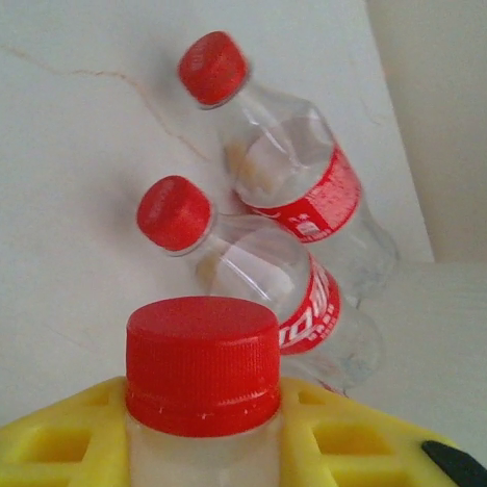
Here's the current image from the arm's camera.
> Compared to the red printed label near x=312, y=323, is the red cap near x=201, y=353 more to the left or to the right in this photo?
left
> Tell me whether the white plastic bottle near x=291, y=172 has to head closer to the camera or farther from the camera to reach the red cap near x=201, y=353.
closer
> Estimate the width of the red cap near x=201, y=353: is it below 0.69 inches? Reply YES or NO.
NO.
